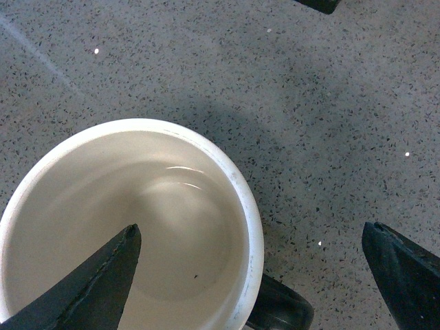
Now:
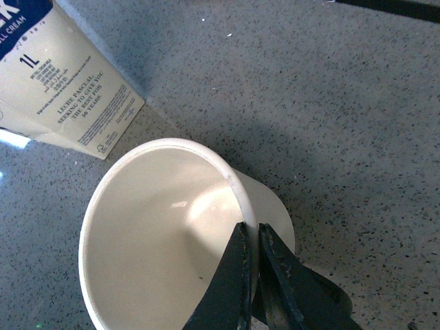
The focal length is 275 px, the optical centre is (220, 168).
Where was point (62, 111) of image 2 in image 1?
out of view
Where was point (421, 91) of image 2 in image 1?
[207, 34]
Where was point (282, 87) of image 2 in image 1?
[85, 22]
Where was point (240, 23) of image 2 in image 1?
out of view
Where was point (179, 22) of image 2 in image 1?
out of view
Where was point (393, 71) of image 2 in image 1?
[188, 14]
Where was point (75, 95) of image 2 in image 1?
out of view
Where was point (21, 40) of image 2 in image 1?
out of view
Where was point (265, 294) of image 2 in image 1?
on the gripper
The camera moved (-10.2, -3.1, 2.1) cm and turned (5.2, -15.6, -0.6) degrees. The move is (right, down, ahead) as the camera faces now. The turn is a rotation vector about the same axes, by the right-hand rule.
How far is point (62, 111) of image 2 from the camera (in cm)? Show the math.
Same point in image 1: out of view, so can't triangulate
Depth: about 19.8 cm
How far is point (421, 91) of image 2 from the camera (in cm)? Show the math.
Same point in image 1: (207, 34)
Lens distortion: small
Corrected for the turn = (207, 34) rotated by (-5.2, 15.6, 0.6) degrees = (283, 61)
Disparity in x = 283 - 421 = -138 px
Pixels from centre = 283 - 220 = 63 px
Depth = (focal length * move right - pixels from centre * move ahead) / disparity = (275 * (-10.2) - 63 * 2.1) / (-138) = (-2805 - 132.3) / (-138) = -2937.3 / (-138) = 21.3 cm
